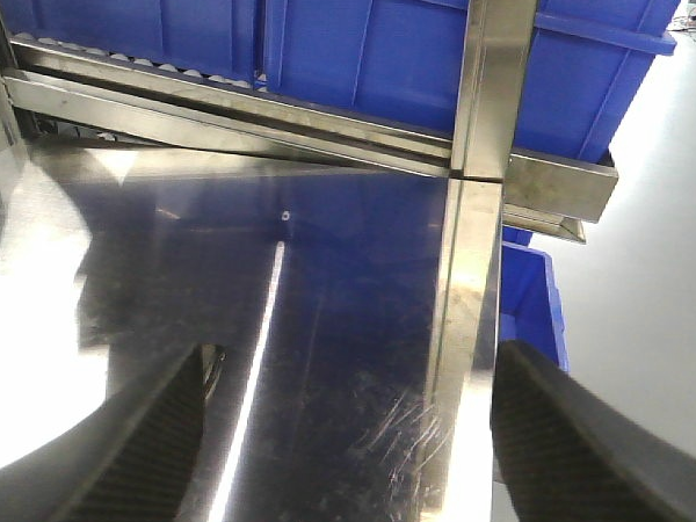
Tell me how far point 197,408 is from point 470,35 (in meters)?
0.547

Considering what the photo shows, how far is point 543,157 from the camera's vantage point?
692 mm

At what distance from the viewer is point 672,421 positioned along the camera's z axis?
129.2 cm

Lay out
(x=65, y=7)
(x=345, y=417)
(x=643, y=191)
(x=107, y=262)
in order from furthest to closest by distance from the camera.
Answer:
(x=643, y=191)
(x=65, y=7)
(x=107, y=262)
(x=345, y=417)

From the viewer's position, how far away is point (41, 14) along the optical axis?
80.8 cm

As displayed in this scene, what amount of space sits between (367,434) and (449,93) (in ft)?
1.511

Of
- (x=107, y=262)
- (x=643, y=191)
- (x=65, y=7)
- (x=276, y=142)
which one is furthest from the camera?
(x=643, y=191)

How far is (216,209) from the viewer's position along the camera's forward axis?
0.606 metres

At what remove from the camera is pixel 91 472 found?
7.3 cm

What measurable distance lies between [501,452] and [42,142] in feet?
2.507

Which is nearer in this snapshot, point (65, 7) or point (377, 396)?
point (377, 396)

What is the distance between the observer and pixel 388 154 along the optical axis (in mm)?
692

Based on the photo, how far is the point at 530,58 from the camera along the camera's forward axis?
0.656m

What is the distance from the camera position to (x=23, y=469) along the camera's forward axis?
0.073 m

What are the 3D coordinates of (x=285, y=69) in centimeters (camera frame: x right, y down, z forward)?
(-8.0, -24.8, 73.6)

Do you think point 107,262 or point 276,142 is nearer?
point 107,262

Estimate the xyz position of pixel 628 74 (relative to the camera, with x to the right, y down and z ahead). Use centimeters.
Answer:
(31.5, -21.0, 64.6)

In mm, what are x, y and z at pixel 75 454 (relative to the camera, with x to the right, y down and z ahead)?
(-36, 26, 78)

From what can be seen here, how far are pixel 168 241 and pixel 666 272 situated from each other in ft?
5.195

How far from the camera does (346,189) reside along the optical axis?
0.643 metres

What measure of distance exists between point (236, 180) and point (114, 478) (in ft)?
1.973

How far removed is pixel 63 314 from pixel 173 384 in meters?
0.426

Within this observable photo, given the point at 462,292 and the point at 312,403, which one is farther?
the point at 462,292
